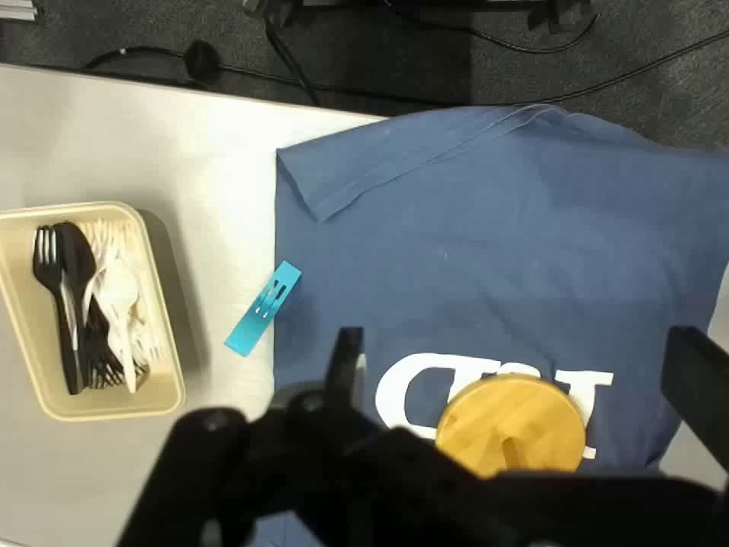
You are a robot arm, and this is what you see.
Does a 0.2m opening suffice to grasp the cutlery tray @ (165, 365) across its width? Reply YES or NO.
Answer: YES
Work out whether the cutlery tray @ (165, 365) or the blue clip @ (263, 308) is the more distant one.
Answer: Farther: the cutlery tray
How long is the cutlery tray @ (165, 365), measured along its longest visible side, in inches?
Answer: 8.9in or so.
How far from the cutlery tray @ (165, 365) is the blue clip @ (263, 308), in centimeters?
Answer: Roughly 16.8cm in a straight line.
